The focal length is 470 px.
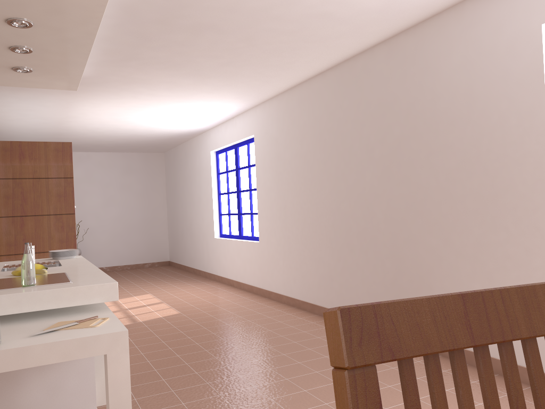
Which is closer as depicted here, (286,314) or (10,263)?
(10,263)

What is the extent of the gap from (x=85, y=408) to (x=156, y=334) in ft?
6.83

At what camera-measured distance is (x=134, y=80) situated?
4707 millimetres

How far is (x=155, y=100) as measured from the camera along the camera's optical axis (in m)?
5.59

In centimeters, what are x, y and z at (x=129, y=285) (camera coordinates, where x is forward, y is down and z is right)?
(780, 133, -236)

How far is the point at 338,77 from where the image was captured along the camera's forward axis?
4538 mm

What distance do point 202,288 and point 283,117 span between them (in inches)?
118

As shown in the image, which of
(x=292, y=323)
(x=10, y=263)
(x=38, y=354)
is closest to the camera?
(x=38, y=354)

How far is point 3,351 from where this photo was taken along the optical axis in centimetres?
188

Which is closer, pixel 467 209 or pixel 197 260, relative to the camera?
pixel 467 209

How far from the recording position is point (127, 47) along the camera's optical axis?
12.4 feet

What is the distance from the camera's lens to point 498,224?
3.04m

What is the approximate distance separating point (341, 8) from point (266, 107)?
8.99ft

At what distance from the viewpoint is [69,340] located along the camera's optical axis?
6.54 feet

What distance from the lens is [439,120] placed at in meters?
3.44

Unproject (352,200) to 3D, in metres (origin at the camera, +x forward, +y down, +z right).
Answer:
(4.42, -0.04, 0.75)

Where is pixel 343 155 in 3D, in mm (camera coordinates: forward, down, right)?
(4511, -471, 679)

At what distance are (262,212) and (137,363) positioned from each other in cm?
288

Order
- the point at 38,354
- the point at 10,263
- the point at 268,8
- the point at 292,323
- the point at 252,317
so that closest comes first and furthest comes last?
the point at 38,354
the point at 268,8
the point at 10,263
the point at 292,323
the point at 252,317

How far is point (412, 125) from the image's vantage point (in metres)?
3.69

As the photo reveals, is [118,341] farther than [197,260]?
No

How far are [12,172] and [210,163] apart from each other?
3348mm

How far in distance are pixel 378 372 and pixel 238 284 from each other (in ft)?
12.8
